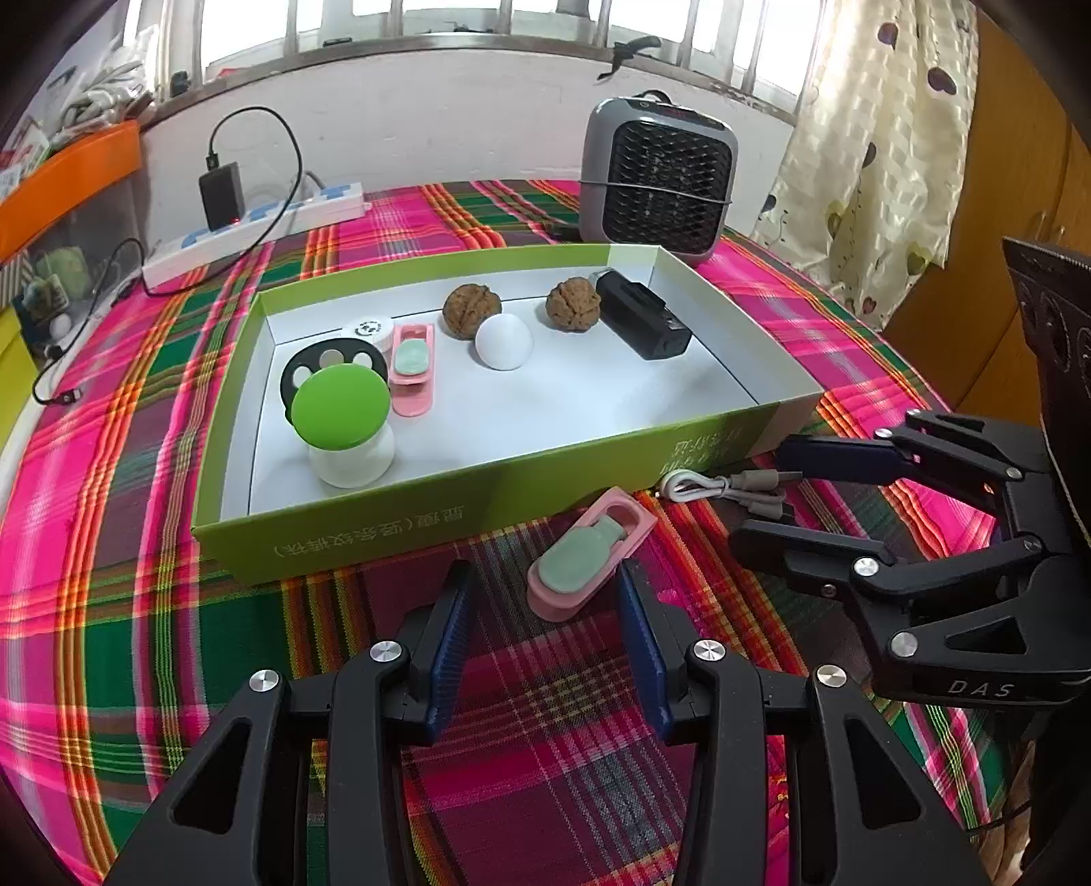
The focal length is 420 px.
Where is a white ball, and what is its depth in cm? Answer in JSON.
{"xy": [505, 343], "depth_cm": 17.6}
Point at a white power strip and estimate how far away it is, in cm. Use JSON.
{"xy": [331, 204], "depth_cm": 30.9}
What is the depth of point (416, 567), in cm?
12.6
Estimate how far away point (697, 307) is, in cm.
21.8
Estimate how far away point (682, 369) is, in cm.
20.5
